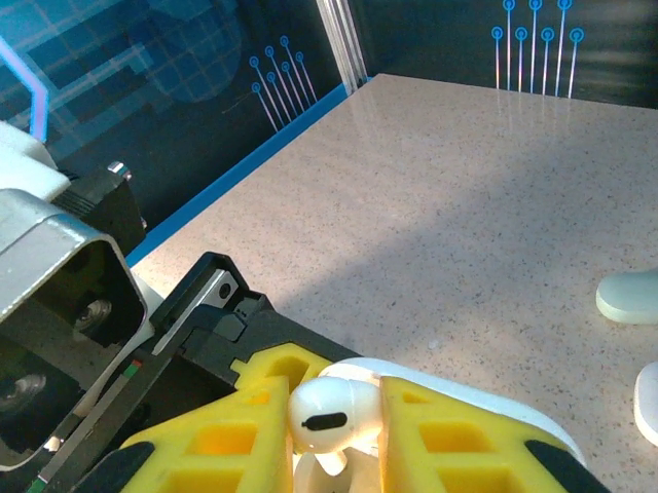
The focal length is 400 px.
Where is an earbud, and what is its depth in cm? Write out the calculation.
Location: (334, 413)
Opposite edges: (299, 447), (367, 383)
Size in the image = sqrt((367 - 299)^2 + (447 - 383)^2) = 93 px
Physical size ≈ 1.9 cm
Distance from the camera = focal length * physical size / size in the image = 400 * 1.9 / 93 = 8.2 cm
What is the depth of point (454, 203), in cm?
49.7
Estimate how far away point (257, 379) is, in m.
0.113
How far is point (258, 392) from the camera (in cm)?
8.2
